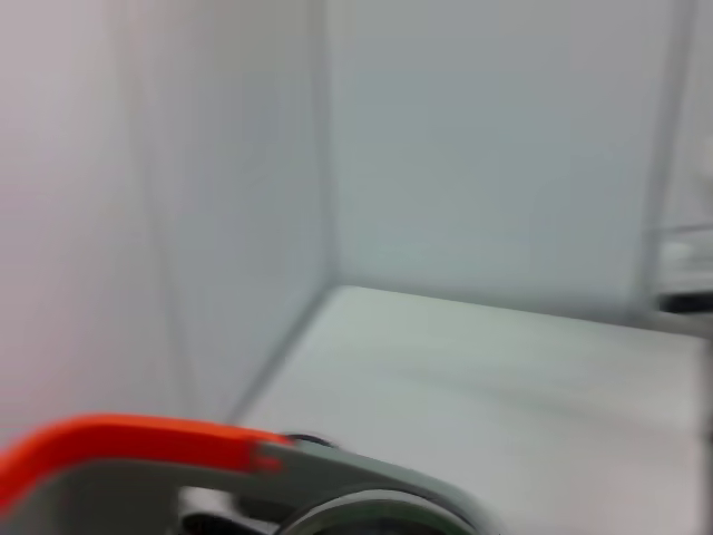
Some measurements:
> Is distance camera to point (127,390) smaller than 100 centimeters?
yes
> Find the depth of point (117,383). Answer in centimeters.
48.1 centimeters
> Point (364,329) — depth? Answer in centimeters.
82.0 centimeters
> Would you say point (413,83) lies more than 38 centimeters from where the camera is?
yes
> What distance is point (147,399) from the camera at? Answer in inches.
20.5 inches
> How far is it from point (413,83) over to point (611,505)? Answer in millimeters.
491 millimeters
